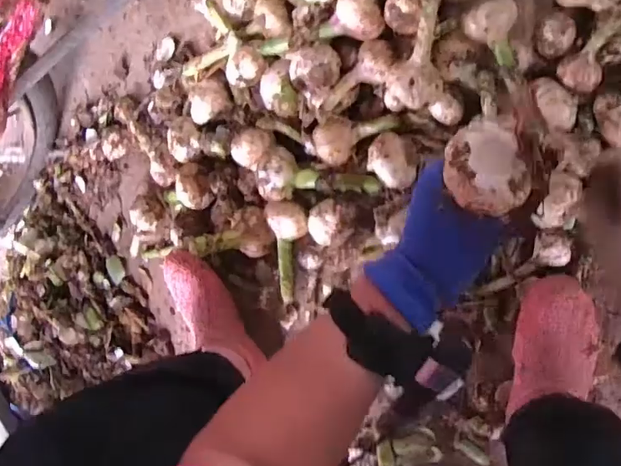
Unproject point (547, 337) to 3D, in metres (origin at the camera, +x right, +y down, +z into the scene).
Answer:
(0.235, 0.113, 0.479)

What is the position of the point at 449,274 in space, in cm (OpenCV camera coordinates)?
(9.3, 2.8, 33.8)

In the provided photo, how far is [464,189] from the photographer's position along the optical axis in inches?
12.12

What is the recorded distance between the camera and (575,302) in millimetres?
478

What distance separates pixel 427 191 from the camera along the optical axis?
0.348 m

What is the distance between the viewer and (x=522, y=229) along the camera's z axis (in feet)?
1.740

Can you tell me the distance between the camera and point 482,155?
0.998 feet

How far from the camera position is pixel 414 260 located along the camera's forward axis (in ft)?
1.137

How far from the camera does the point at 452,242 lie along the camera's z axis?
0.334 m

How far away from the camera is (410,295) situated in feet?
1.099

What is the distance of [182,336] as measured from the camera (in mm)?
726
